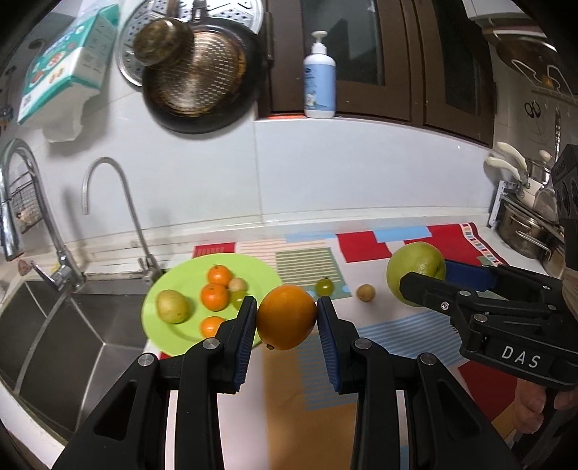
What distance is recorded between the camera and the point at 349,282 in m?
0.348

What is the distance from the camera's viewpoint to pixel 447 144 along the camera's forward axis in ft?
1.260

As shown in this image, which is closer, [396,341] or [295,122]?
[396,341]

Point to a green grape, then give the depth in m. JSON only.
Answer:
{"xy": [324, 286], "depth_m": 0.315}

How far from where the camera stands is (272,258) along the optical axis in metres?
0.408

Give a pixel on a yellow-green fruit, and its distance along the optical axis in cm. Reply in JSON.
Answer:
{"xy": [172, 306], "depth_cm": 25.5}

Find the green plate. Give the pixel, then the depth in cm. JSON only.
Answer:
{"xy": [159, 318], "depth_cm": 26.2}

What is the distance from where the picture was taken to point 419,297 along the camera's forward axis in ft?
0.390

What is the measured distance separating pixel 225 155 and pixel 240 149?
28 millimetres

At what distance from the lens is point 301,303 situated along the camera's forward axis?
116mm

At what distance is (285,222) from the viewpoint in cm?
44.8

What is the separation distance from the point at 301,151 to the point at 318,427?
413mm

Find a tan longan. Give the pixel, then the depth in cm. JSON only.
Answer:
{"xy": [365, 292], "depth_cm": 30.2}

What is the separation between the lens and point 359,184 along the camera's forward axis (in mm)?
427

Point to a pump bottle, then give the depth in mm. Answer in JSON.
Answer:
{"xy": [320, 80], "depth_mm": 315}

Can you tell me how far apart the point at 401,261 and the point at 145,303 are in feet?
1.093

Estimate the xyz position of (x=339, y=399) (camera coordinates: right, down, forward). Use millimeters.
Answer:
(56, 161, 187)

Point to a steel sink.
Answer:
(72, 336)

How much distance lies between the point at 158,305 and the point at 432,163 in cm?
59.6

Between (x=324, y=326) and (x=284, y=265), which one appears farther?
(x=284, y=265)

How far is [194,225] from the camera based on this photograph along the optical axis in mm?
434

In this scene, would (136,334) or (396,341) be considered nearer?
(396,341)

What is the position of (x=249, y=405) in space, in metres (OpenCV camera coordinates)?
(-0.039, 0.166, 0.184)
